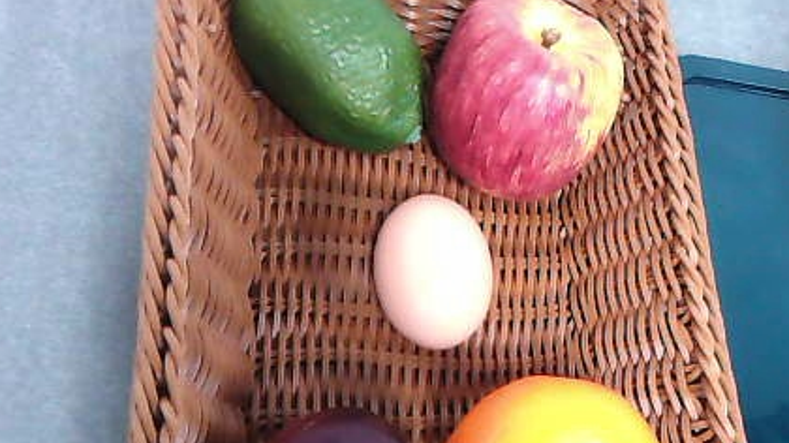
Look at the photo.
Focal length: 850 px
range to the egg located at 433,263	297mm.
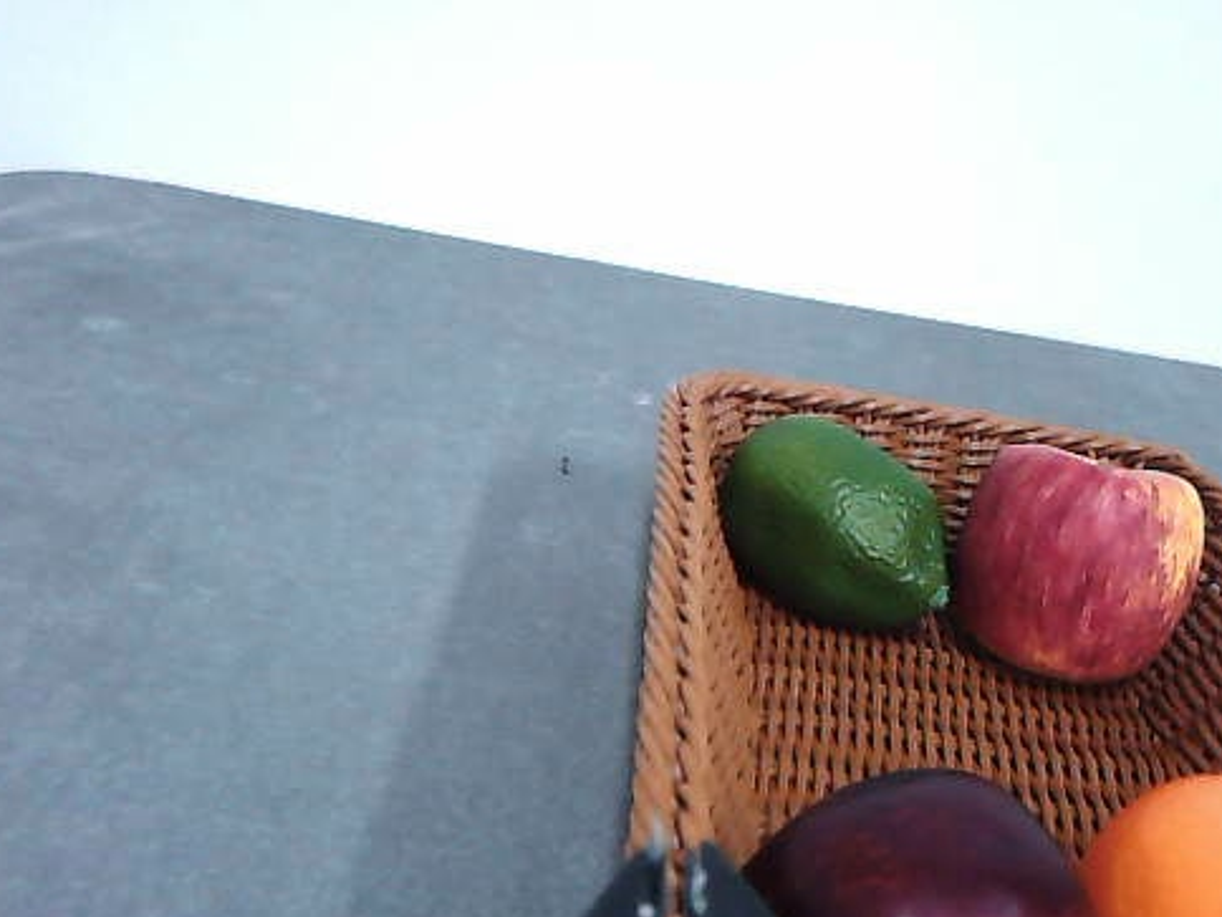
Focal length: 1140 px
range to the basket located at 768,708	333mm.
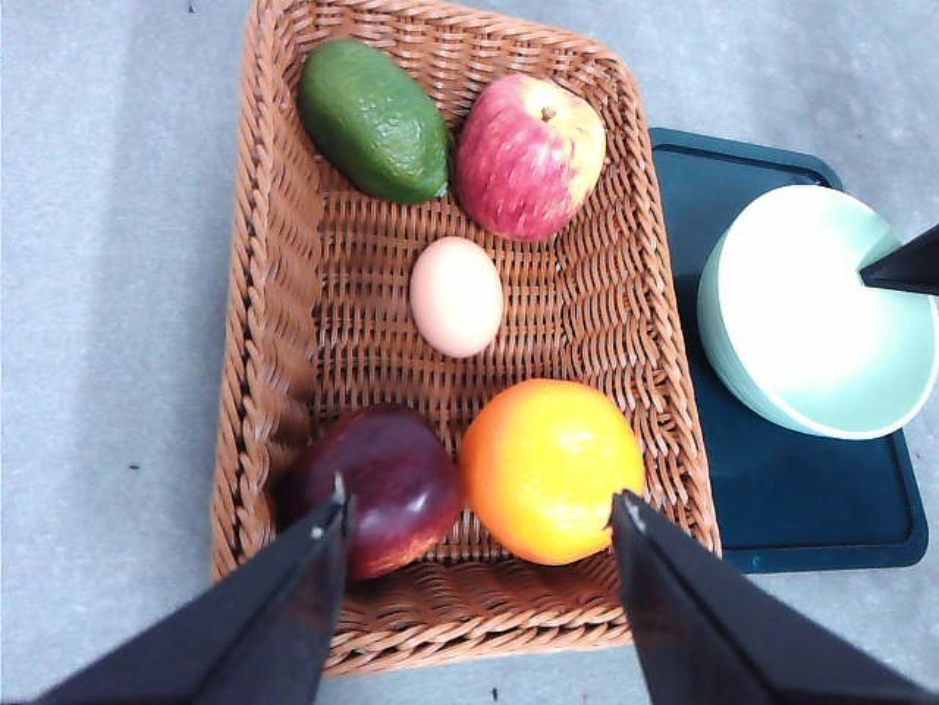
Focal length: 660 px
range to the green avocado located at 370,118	300mm.
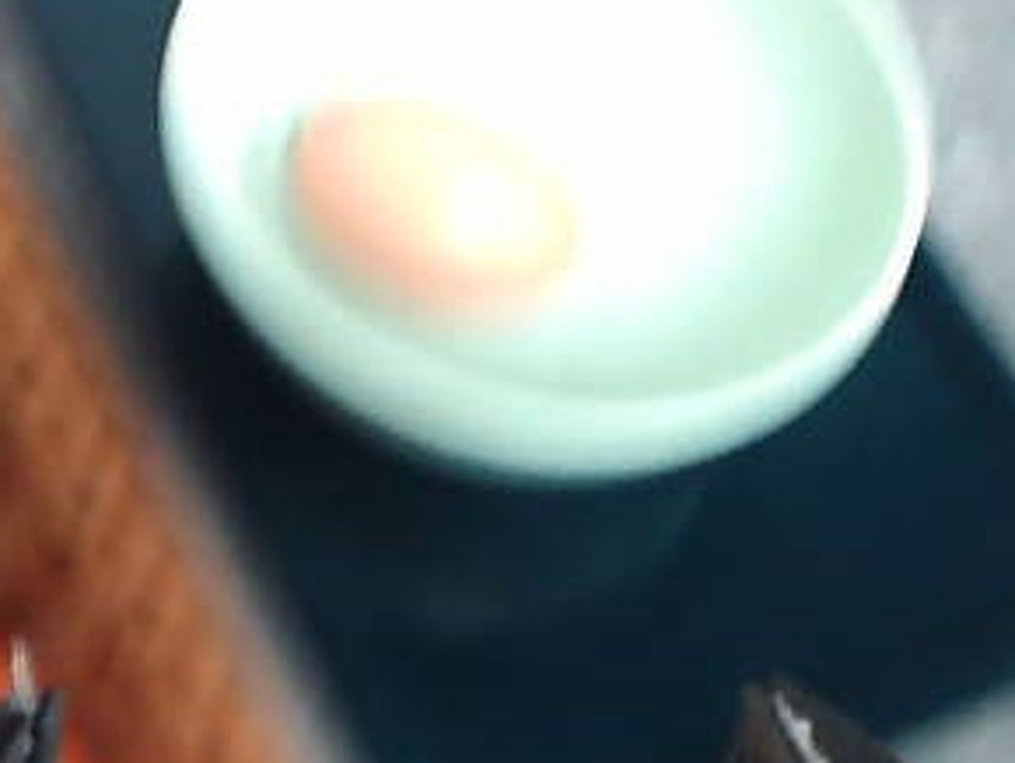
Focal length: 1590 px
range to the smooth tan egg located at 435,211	329mm.
